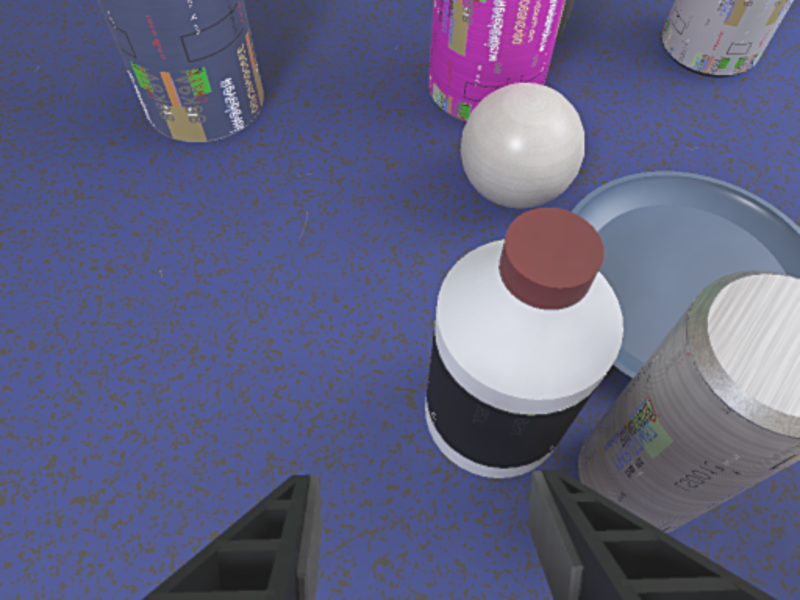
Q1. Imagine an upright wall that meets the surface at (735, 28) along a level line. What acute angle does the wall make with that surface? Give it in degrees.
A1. 0

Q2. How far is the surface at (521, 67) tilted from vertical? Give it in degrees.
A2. 0

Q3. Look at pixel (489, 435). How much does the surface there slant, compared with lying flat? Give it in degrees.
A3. 90

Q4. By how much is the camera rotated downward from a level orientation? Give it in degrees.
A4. 59

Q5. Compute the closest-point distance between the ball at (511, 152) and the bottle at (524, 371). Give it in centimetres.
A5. 7.5

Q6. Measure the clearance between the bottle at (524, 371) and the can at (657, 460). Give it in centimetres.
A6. 1.0

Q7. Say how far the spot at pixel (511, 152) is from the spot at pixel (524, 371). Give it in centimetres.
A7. 15.0

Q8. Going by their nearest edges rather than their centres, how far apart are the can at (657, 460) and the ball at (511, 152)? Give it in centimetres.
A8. 11.6

